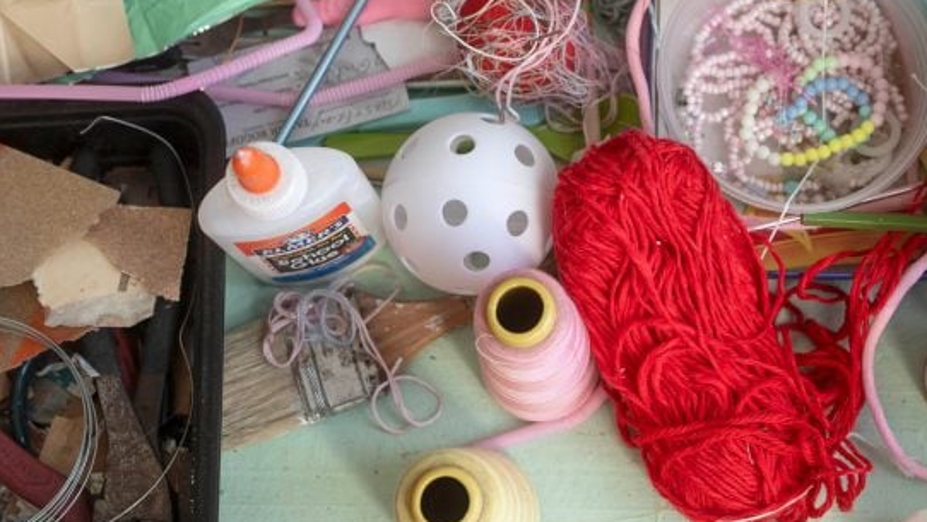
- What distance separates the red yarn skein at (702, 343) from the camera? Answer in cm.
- Roughly 70.8 cm
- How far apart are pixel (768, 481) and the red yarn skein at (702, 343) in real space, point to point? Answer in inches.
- Roughly 2.5 in
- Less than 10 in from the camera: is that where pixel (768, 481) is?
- No
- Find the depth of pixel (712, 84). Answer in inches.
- Roughly 31.4 in
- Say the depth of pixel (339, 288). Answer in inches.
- Roughly 30.4 in
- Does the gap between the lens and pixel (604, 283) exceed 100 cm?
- No
